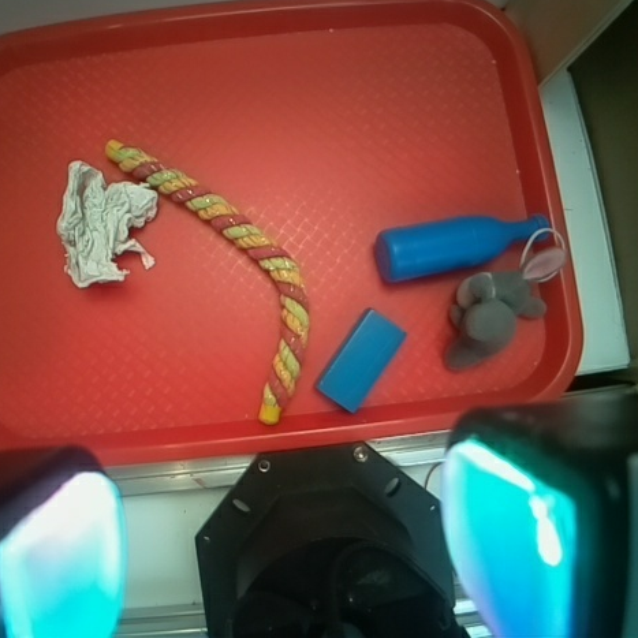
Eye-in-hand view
Is the white paper near 103,224 most distant from the left or right edge of the photo?
A: right
B: left
Answer: A: right
If sunlight bounced off a mirror at the grey toy mouse and landed on the blue block near 358,359, which way in the frame would the reflected light travel, left or right?
A: right
B: left
Answer: B: left
If the camera photo were rotated 180 degrees, which side of the blue block near 358,359 would the grey toy mouse appear on: left or right?
A: left
B: right
Answer: A: left
Should a rope on the blue bottle near 459,245 be pulled rightwards to centre it in the frame?
A: no
B: yes
Answer: A: no
